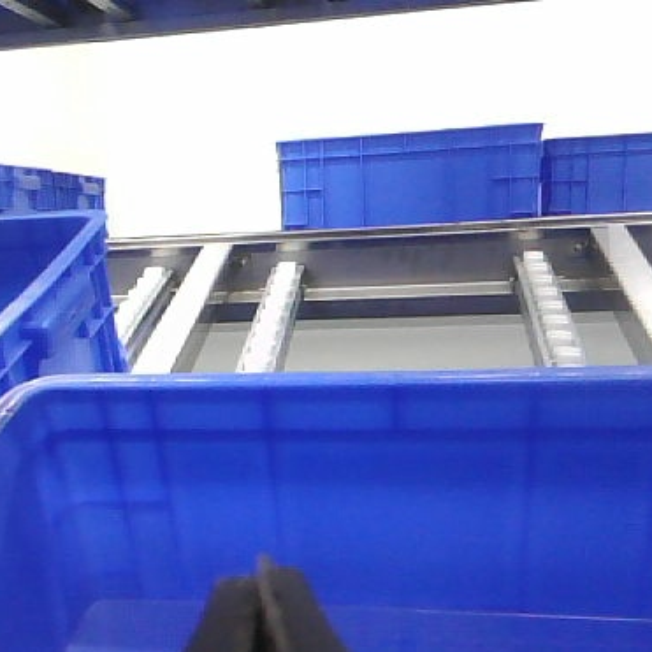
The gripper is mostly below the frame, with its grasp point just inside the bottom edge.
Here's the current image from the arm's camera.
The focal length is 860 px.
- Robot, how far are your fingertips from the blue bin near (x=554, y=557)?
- around 414 millimeters
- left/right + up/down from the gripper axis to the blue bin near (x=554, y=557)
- right 170 millimeters, then down 183 millimeters
